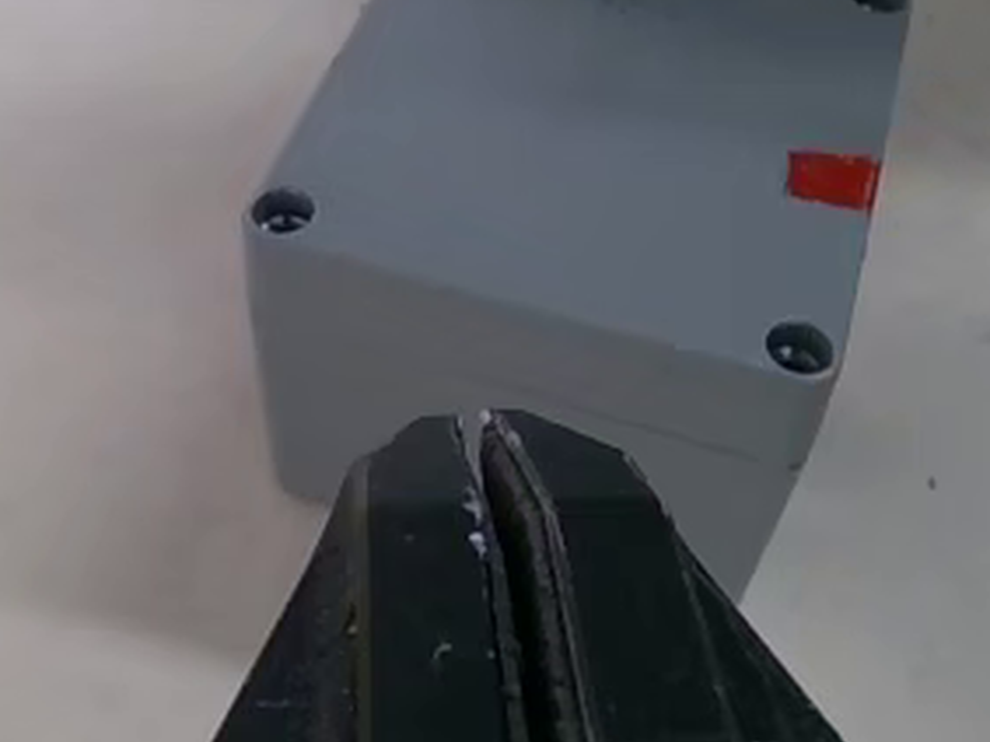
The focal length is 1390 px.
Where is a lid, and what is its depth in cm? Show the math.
Location: (606, 162)
Edge pixels: (327, 82), (872, 194)
Apparent size = sqrt((872 - 327)^2 + (194 - 82)^2) = 556 px
Physical size ≈ 7.0 cm
Depth = focal length * physical size / apparent size = 1390 * 7.0 / 556 = 17.5 cm
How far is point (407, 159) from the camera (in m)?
0.174
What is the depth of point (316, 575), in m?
0.077
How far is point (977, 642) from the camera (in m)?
0.191
